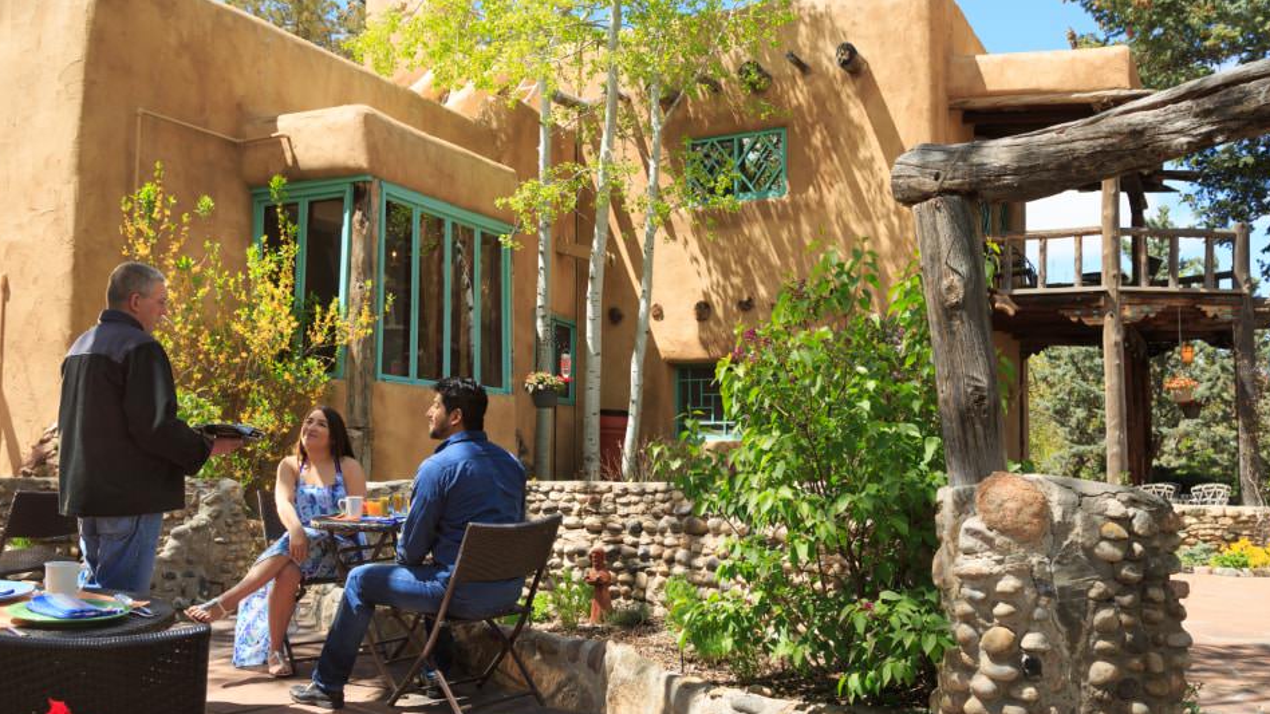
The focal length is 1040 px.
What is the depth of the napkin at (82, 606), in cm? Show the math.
Edges: (25, 603), (126, 612)
True size ≈ 27.5 cm
Apparent size = √((126 - 25)² + (612 - 603)²) = 101 px
Distance = focal length · true size / apparent size = 1040 · 27.5 / 101 = 283.2 cm
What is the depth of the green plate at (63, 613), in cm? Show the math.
Edges: (8, 611), (131, 611)
True size ≈ 32.2 cm
Apparent size = 131 - 8 = 123 px
Distance = focal length · true size / apparent size = 1040 · 32.2 / 123 = 272.3 cm
